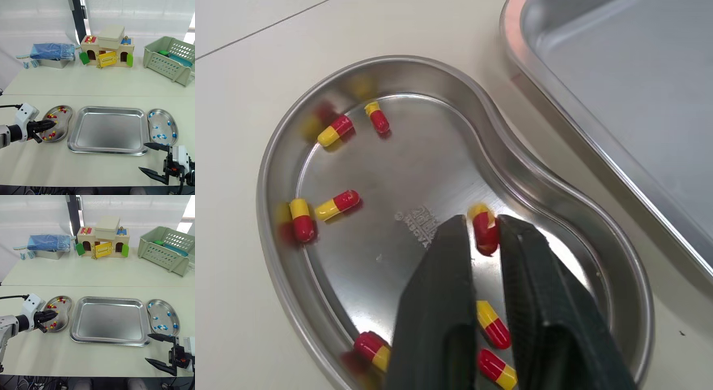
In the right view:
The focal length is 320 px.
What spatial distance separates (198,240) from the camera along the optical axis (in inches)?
6.27

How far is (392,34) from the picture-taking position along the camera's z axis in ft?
0.693

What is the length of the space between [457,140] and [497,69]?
5.8cm

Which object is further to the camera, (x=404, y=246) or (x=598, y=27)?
(x=598, y=27)

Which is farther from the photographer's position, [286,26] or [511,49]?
[286,26]

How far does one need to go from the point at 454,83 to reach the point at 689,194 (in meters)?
0.133

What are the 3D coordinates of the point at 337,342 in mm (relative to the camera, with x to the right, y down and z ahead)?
(-48, 58, 125)

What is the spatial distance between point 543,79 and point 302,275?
0.143 m

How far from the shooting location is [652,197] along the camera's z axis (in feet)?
0.413

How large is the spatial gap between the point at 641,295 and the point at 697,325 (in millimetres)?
41

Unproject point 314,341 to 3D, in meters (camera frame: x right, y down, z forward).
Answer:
(-0.052, 0.054, 0.116)

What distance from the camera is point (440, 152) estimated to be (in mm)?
170

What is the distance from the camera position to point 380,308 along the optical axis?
5.49 inches

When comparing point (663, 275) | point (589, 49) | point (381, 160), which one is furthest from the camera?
point (589, 49)

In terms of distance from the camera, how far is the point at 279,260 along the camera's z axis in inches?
5.15

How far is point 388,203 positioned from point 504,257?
0.088 m

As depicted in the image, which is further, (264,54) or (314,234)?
(264,54)

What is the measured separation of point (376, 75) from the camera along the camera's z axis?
169mm

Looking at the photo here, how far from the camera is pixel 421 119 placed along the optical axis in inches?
6.99

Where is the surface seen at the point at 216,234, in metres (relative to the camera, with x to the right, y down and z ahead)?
(-0.123, 0.020, 0.160)

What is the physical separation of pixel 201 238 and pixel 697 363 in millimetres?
235

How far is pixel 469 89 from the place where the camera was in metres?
0.159

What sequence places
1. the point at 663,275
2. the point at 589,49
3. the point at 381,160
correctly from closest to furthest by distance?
the point at 663,275 → the point at 381,160 → the point at 589,49
